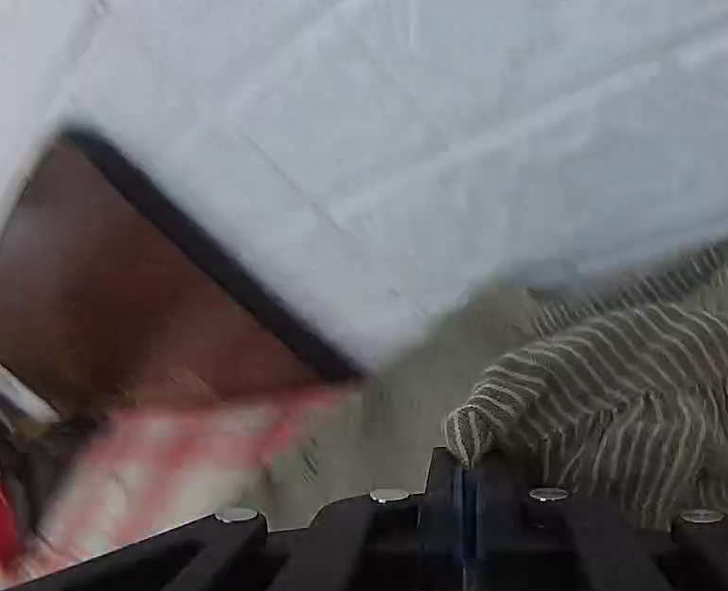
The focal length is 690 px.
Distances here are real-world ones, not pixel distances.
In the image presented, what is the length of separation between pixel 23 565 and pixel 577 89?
882mm

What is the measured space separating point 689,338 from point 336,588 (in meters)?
0.151

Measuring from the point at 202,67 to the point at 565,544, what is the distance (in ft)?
0.907

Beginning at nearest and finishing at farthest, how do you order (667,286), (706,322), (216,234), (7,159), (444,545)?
(444,545) < (706,322) < (667,286) < (216,234) < (7,159)

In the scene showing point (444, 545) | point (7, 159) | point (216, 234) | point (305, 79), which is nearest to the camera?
point (444, 545)

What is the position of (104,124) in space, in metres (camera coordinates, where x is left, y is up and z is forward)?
(0.152, 0.097, 0.383)

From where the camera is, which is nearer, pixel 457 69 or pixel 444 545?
pixel 444 545

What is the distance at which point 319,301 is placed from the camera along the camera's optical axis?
0.425m

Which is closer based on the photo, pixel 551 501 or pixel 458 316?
pixel 551 501

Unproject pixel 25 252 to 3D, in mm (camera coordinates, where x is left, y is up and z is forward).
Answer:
(297, 37, 571)

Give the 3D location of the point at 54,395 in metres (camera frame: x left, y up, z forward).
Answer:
(0.484, -0.152, 1.022)

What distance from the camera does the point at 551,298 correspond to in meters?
0.319

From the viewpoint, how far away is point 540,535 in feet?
0.303

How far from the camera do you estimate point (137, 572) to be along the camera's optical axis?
0.077 metres

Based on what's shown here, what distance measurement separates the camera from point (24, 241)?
0.554m

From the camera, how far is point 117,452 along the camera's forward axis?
30.19 inches

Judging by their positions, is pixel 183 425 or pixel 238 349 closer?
pixel 238 349

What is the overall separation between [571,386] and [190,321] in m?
0.371

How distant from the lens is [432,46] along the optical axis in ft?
0.794

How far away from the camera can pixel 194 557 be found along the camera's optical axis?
0.266ft

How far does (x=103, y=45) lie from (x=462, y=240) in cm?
20.5

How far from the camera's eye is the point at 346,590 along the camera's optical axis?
0.074m

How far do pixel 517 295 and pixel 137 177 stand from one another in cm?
23.8
